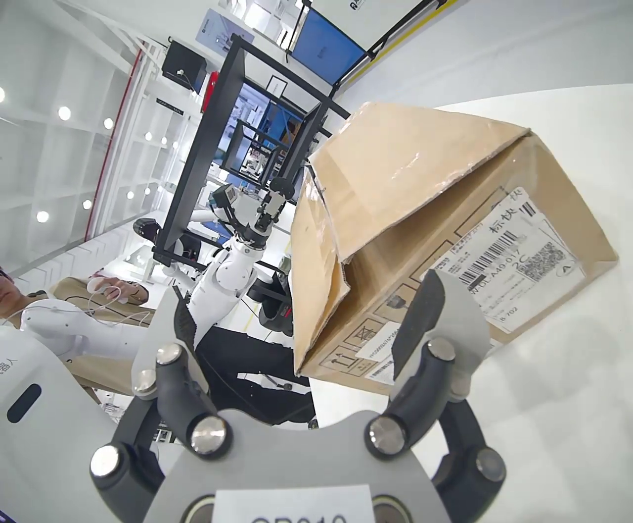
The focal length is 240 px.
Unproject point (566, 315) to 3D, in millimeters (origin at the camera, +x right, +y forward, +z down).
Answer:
(213, 190, 50)

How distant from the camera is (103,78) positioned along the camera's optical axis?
370.6cm

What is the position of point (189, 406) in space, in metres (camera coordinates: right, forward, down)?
(-0.034, 0.065, 0.041)

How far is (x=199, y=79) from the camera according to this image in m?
2.49

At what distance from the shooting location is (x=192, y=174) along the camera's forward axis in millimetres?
838

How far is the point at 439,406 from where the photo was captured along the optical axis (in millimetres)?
65

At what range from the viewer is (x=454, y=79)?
4.940ft

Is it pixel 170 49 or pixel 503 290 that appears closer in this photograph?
pixel 503 290

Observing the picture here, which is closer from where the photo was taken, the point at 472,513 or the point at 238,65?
the point at 472,513

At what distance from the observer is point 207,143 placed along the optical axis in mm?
867

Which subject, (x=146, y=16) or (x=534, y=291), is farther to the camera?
(x=146, y=16)

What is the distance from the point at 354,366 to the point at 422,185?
0.17m

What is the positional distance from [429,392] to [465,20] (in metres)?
2.64

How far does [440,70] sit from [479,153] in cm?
220.3

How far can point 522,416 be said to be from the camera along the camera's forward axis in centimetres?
19.0

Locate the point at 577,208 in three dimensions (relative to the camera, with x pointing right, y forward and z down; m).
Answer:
(0.170, 0.144, -0.031)

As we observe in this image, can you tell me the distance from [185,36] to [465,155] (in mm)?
3498

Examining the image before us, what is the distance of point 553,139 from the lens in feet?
0.82

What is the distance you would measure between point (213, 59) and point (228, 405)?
126.45 inches

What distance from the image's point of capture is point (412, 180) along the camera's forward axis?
16.5 cm

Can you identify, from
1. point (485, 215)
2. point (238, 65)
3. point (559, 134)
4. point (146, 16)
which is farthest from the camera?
point (146, 16)

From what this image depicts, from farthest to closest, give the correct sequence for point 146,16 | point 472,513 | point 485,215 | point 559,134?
point 146,16 > point 559,134 > point 485,215 > point 472,513

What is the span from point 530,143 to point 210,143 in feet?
3.32
